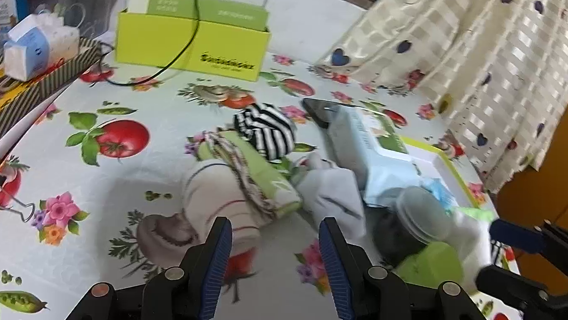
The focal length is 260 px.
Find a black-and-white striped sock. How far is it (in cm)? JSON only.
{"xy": [266, 129], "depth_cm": 26.1}
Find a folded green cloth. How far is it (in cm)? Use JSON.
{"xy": [262, 171], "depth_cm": 24.2}
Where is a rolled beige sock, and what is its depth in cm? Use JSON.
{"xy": [216, 196], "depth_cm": 18.4}
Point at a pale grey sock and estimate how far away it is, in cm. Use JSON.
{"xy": [329, 192], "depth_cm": 21.9}
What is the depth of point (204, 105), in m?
0.349
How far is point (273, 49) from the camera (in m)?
0.601
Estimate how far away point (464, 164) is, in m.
0.436
